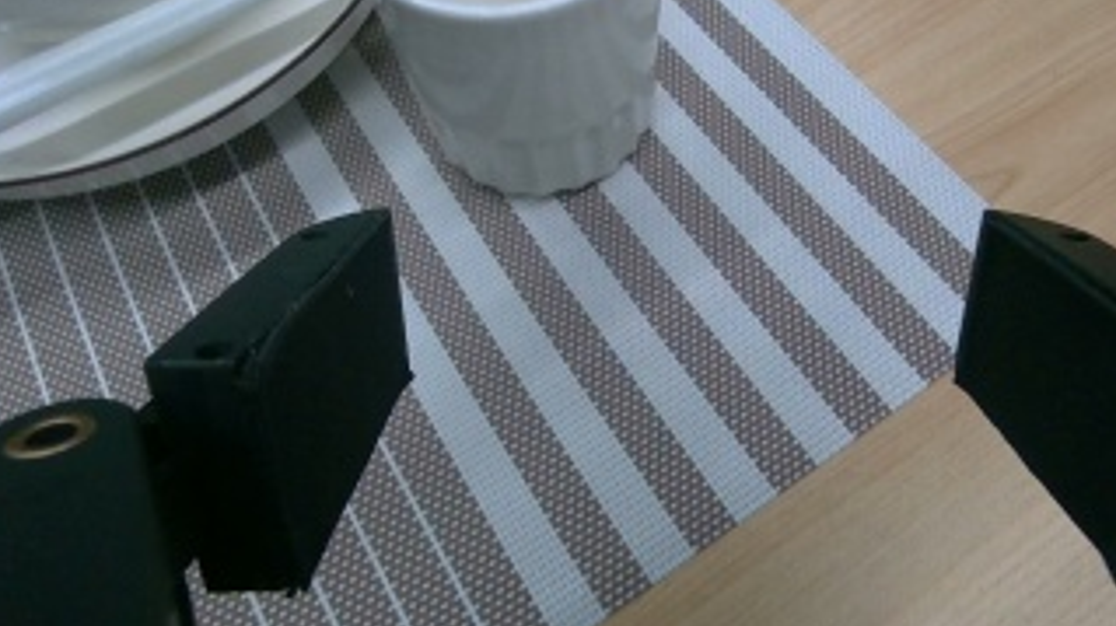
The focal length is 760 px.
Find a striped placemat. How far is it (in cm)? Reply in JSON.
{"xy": [648, 389], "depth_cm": 18.0}
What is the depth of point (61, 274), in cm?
19.7
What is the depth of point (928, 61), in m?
0.223
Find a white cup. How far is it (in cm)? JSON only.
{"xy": [512, 19], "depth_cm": 14.3}
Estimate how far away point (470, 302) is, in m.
0.191
